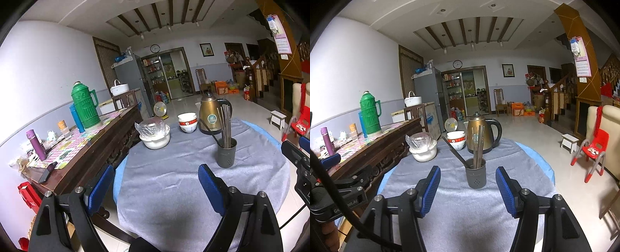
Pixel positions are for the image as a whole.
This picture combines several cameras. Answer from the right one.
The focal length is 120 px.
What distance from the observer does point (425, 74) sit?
2.73 m

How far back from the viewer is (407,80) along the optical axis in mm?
2530

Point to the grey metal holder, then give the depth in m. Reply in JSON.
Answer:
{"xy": [476, 173], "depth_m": 0.405}

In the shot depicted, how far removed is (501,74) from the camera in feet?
13.82

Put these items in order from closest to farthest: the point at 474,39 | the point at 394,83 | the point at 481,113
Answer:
the point at 394,83
the point at 474,39
the point at 481,113

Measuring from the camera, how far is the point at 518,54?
3765 millimetres

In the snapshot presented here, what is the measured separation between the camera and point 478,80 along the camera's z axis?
4663 millimetres

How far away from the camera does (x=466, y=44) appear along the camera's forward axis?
3276 millimetres

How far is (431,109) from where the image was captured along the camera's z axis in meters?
2.51

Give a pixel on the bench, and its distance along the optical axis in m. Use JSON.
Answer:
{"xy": [569, 141], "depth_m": 1.359}

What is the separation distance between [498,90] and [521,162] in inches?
174.74

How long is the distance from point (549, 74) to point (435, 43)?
4.82m

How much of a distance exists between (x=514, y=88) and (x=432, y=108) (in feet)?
11.54

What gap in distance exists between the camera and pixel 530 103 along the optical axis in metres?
4.44

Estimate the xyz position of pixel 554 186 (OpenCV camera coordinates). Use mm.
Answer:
(353, 198, 353)

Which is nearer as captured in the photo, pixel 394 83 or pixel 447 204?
pixel 447 204

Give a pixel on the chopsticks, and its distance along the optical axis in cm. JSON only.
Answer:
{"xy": [478, 146], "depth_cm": 46.1}

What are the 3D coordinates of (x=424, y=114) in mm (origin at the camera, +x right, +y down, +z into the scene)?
(-657, -336, 1731)

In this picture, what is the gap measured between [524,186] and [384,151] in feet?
2.52

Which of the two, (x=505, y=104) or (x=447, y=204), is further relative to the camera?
(x=505, y=104)
